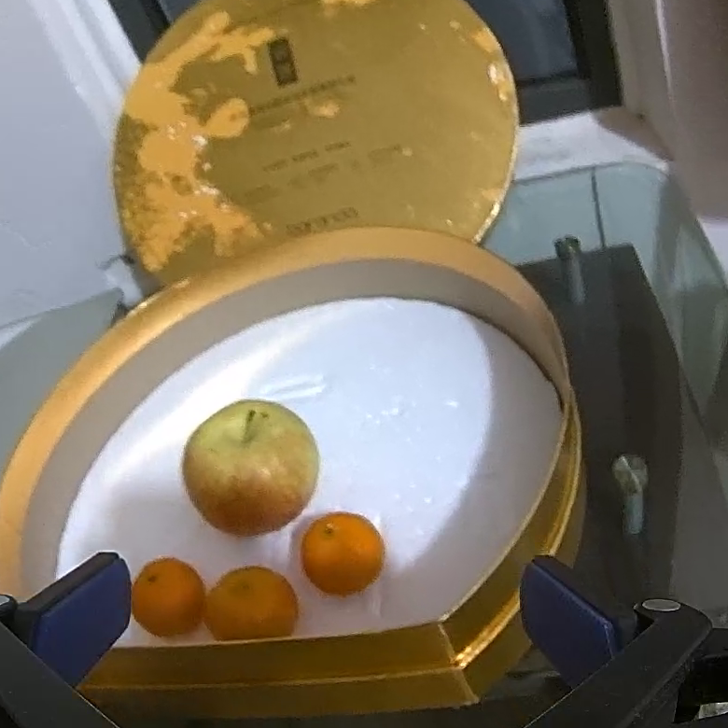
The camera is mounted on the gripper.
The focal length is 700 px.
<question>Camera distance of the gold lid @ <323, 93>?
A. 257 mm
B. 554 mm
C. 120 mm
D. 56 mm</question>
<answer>B</answer>
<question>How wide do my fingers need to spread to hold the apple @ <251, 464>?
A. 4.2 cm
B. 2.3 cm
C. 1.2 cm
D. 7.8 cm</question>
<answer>D</answer>
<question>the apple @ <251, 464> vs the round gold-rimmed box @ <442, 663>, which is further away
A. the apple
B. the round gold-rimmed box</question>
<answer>A</answer>
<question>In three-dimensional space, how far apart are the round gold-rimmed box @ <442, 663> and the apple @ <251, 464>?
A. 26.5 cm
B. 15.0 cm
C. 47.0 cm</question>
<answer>B</answer>
